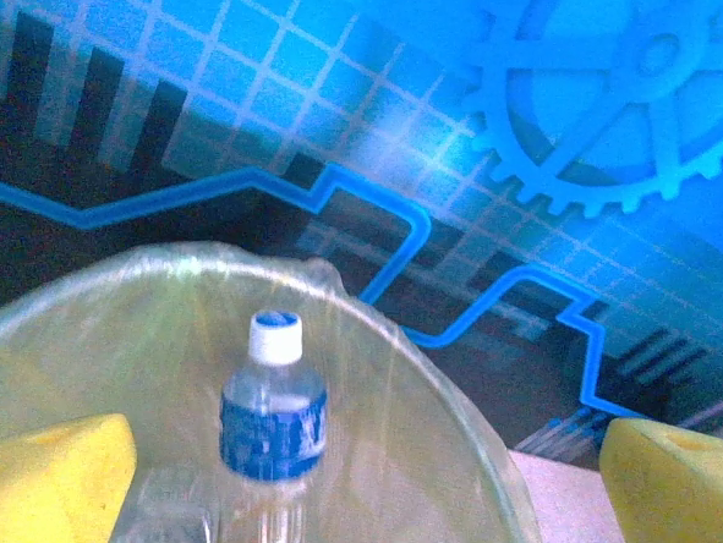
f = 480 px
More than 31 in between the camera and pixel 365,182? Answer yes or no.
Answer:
no
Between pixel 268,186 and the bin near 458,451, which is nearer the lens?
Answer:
The bin near 458,451 is the nearer one.
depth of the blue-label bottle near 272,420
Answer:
260 mm, roughly.
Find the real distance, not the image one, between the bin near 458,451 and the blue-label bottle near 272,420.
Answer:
approx 107 mm
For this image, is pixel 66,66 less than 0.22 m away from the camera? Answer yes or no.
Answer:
no
